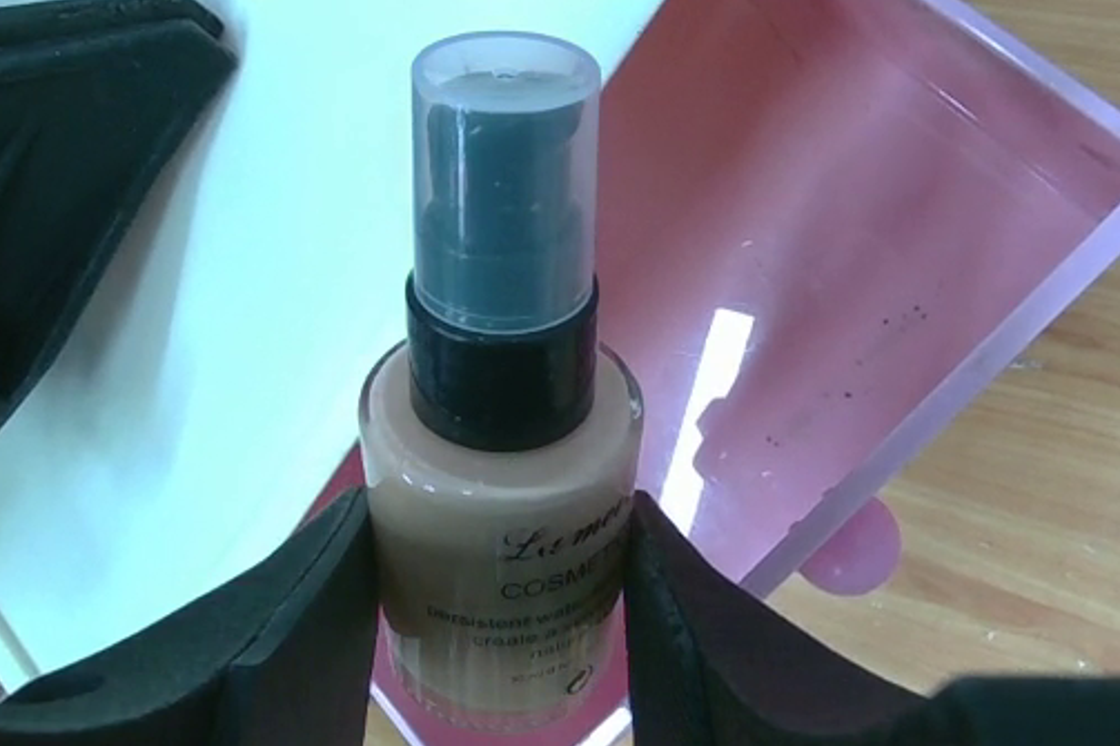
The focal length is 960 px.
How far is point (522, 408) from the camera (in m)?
0.110
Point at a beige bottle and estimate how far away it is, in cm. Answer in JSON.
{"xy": [502, 406], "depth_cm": 10.9}
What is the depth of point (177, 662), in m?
0.080
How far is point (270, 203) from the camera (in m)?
0.179
